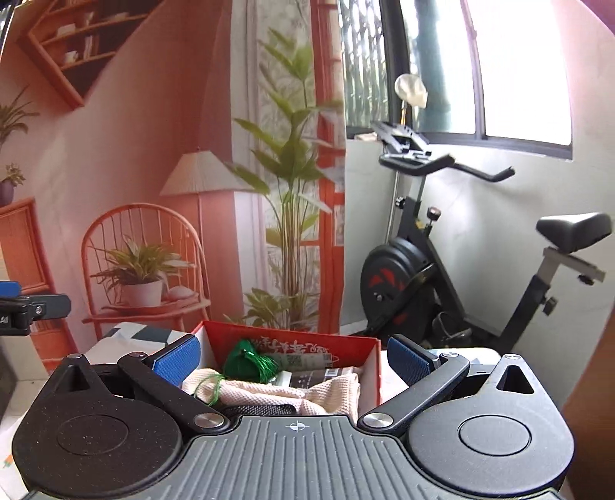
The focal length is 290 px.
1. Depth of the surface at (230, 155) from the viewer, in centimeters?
~80.5 cm
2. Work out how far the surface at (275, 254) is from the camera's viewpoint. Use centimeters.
~96.5 cm
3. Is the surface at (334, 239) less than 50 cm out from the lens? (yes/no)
No
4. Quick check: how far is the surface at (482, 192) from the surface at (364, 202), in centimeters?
~60.8 cm
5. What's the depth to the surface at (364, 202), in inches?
~55.3 in
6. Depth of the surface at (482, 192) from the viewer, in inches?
~38.0 in
